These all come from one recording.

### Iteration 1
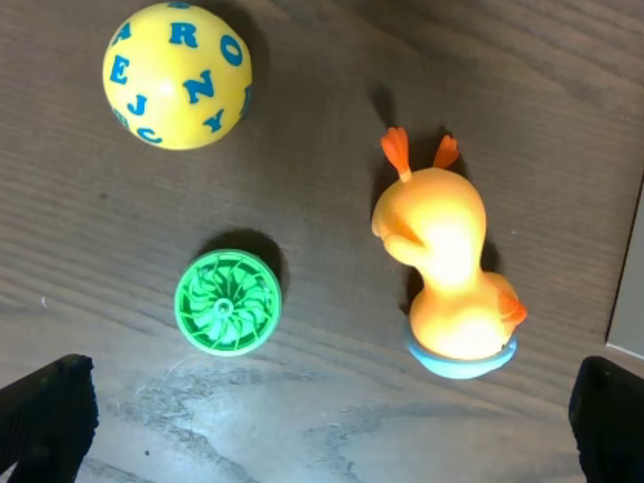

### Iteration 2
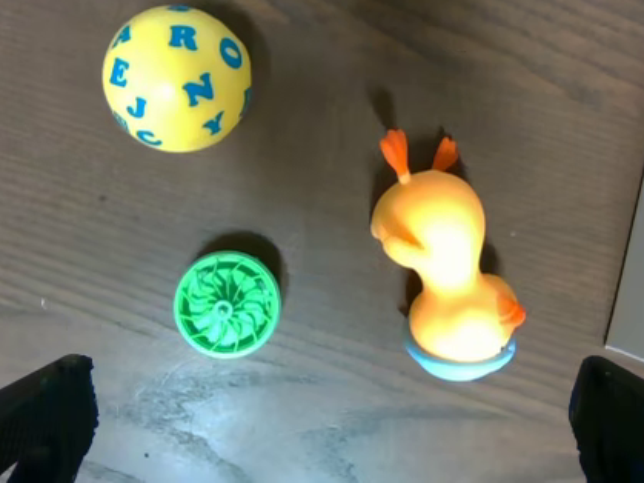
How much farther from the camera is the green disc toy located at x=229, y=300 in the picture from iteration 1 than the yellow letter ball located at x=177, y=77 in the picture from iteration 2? 3.7 centimetres
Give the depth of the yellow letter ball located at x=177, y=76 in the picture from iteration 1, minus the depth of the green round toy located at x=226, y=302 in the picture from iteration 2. -3.7 centimetres
